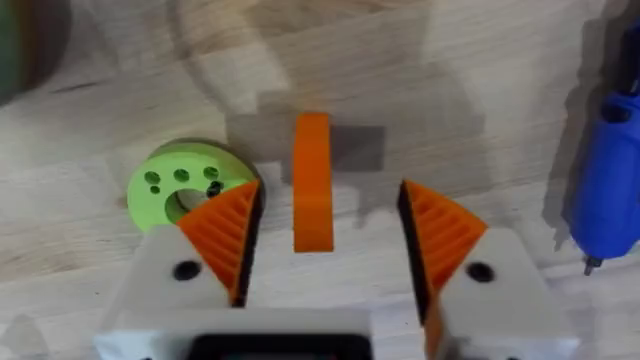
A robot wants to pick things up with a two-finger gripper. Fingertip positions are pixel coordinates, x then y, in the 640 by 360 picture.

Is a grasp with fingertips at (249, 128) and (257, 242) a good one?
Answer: No

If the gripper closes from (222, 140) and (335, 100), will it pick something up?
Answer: No

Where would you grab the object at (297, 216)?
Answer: [[273, 186], [351, 184]]

